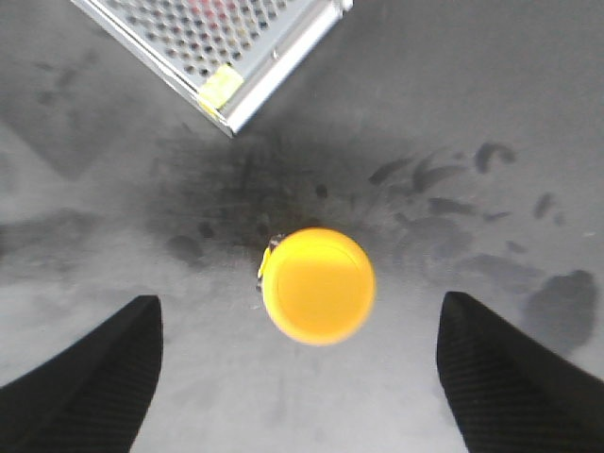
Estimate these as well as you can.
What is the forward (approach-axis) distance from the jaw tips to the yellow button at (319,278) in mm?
38 millimeters.
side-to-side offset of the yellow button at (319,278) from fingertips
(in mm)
Right by 6 millimeters.
